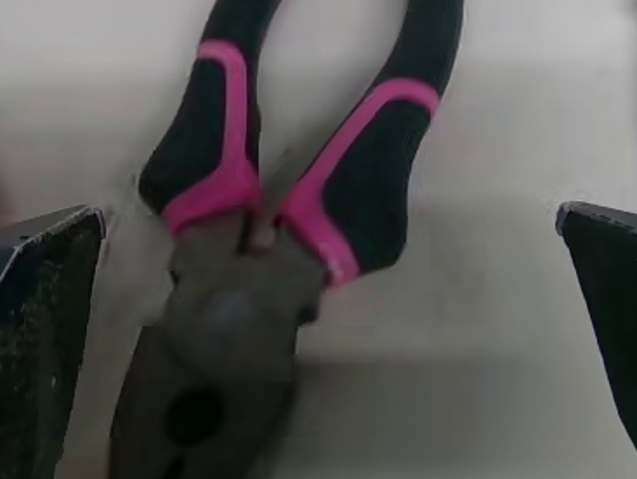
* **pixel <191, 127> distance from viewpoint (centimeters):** 13.2
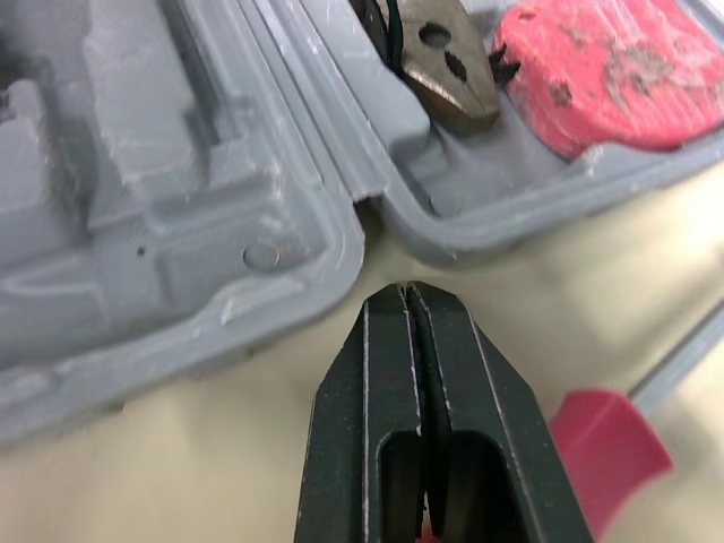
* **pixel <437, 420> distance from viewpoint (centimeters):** 6.0
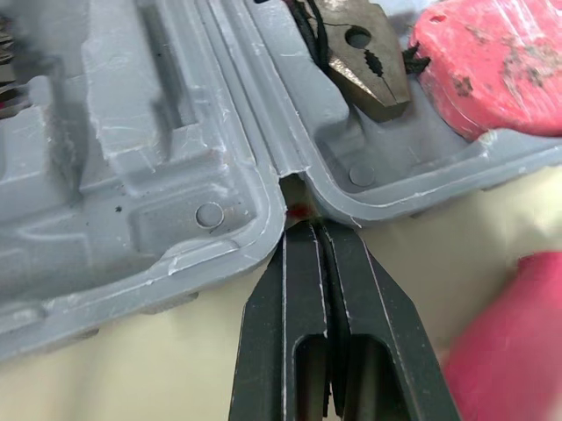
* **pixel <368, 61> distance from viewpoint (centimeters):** 11.2
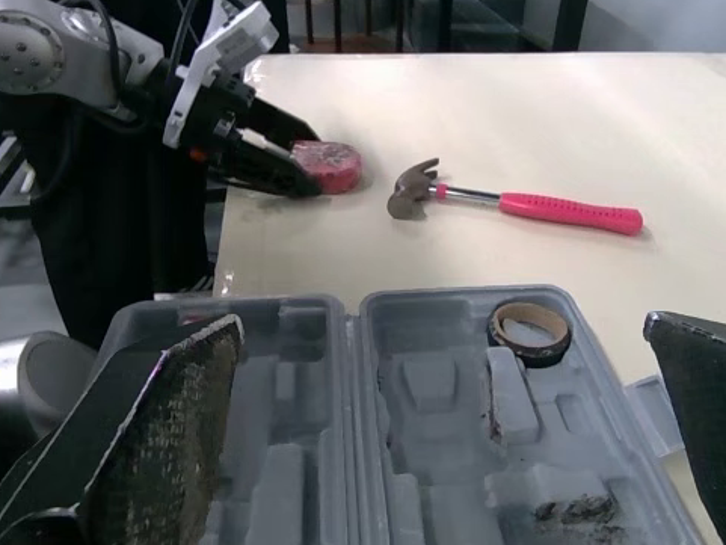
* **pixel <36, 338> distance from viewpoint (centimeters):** 39.2
